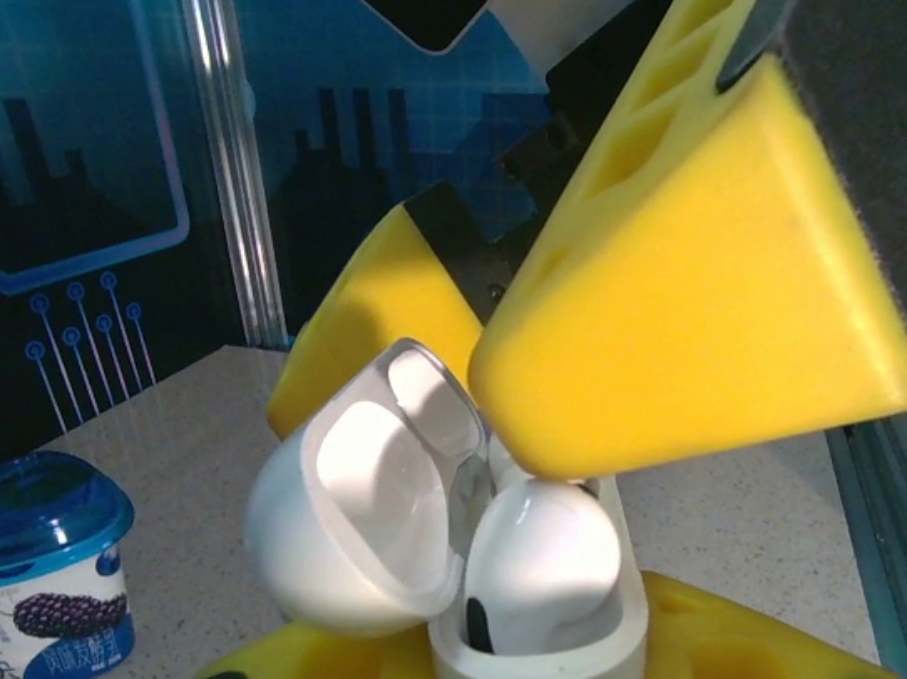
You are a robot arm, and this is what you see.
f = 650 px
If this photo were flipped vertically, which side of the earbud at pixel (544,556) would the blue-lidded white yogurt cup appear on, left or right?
Left
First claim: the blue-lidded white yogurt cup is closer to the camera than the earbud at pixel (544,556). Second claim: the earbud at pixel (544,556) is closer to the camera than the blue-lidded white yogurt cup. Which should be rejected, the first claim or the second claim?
The first claim
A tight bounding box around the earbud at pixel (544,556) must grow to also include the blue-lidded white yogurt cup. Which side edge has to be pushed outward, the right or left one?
Left
